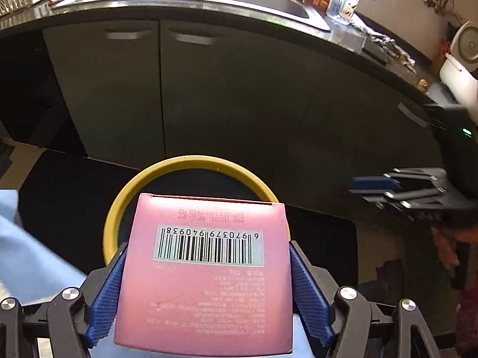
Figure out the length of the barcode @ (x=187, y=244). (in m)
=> 0.05
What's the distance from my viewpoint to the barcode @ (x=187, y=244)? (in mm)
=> 103
